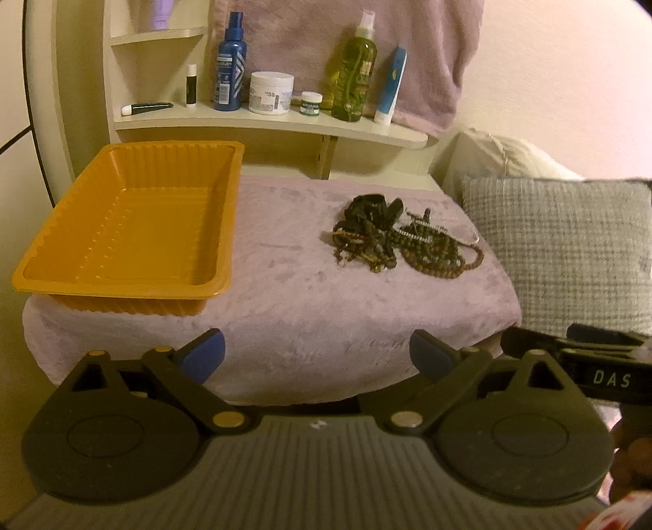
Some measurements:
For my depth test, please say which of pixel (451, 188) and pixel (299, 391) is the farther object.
Pixel (451, 188) is further away.
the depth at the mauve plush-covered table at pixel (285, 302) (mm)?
The camera is 288 mm from the mauve plush-covered table at pixel (285, 302).
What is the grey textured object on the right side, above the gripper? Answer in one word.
Pillow
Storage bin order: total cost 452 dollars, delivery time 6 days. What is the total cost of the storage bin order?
452 dollars
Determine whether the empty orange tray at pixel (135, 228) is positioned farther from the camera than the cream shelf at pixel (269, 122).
no
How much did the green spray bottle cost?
The photo can't tell me what the bottle cost.
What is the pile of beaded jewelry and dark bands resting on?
It is resting on the surface covered with pinkish plush cloth.
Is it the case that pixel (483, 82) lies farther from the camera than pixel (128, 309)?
yes
